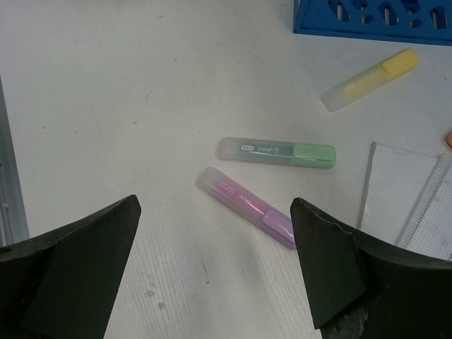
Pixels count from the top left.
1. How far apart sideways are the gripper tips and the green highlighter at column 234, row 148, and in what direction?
Right: 14 mm.
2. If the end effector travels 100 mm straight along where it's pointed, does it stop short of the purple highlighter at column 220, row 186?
No.
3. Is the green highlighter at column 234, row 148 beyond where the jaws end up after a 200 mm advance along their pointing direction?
No.
